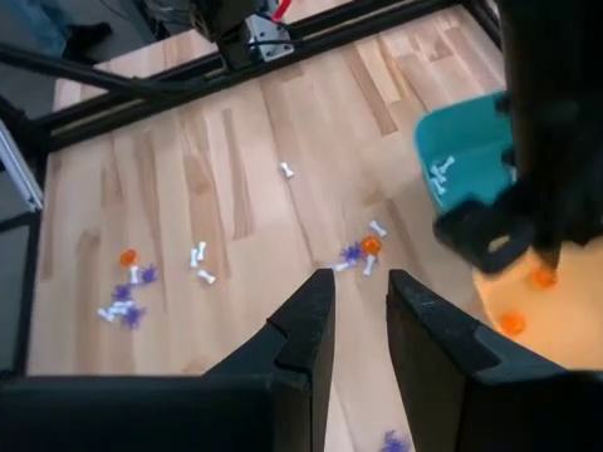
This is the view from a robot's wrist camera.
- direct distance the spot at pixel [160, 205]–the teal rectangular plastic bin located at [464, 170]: 16.3 inches
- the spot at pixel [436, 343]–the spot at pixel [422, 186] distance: 17.9 inches
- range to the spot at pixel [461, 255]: 9.5 inches
